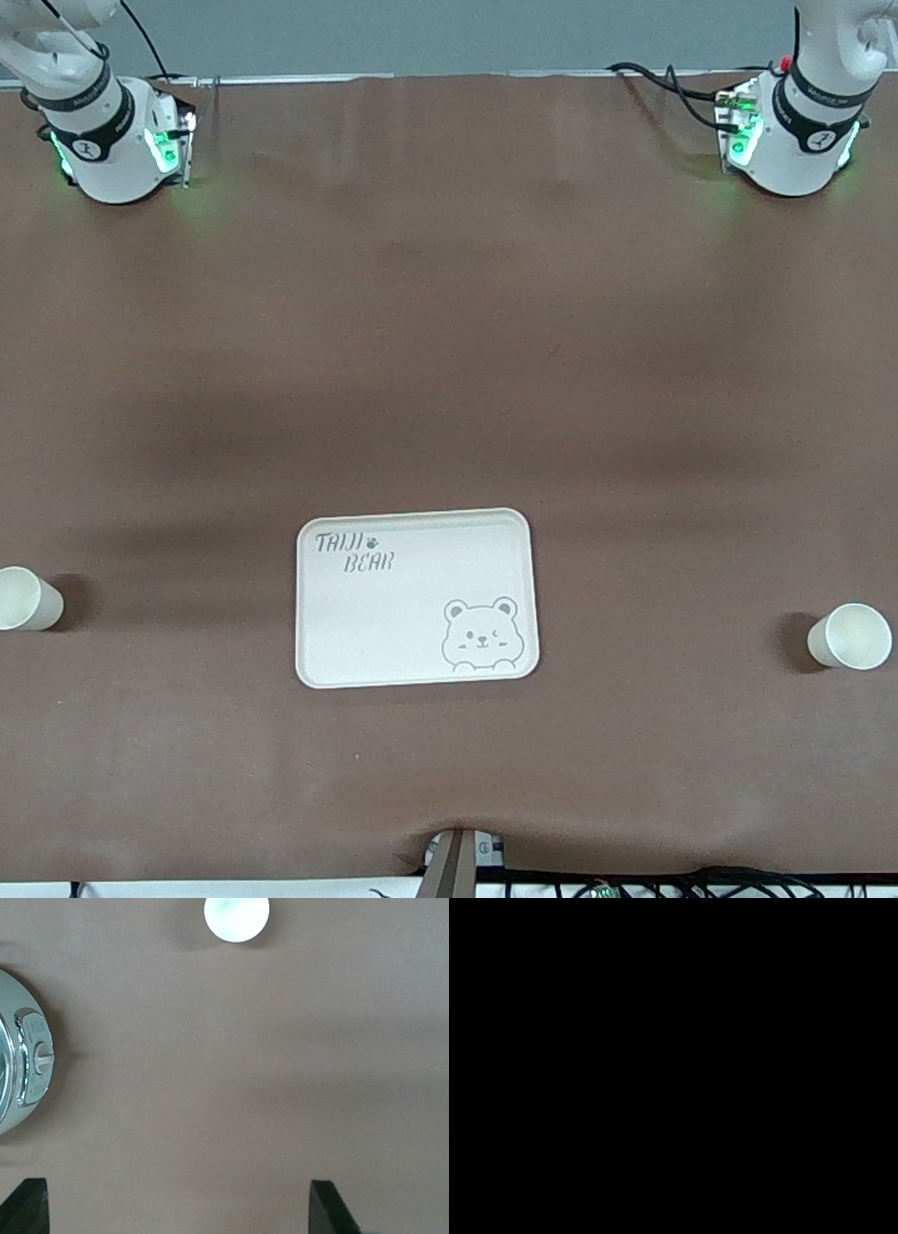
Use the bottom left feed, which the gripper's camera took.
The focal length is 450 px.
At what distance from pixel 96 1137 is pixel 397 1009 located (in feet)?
1.54

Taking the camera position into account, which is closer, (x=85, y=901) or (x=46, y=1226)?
(x=46, y=1226)

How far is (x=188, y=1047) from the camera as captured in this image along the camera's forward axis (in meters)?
0.63

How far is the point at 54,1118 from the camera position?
25.23 inches

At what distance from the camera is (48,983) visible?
60.7 centimetres

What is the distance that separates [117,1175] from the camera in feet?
2.16

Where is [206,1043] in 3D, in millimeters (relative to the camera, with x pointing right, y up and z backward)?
(-26, 32, -630)

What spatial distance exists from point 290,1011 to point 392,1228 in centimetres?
36.2

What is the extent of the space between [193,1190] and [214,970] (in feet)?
1.06

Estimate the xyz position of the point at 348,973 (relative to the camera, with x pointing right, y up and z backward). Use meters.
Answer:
(0.173, 0.129, -0.620)

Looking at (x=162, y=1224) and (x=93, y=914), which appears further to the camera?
(x=162, y=1224)

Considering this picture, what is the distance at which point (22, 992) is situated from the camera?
0.56m

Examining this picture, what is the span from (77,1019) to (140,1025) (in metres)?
0.09

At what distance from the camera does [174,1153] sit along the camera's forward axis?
65.6 centimetres

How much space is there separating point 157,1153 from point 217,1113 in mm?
106

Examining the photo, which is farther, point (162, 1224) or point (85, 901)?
point (162, 1224)

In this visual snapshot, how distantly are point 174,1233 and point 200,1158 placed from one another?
12.4cm

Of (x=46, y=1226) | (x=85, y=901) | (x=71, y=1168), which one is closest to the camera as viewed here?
(x=46, y=1226)

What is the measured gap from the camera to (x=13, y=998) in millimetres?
530

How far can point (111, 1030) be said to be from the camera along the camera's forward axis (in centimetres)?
62.2

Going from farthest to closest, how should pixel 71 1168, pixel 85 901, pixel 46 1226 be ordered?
1. pixel 71 1168
2. pixel 85 901
3. pixel 46 1226

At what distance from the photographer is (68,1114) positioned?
64.1 centimetres

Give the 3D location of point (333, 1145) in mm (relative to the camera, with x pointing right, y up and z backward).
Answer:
(159, -115, -662)
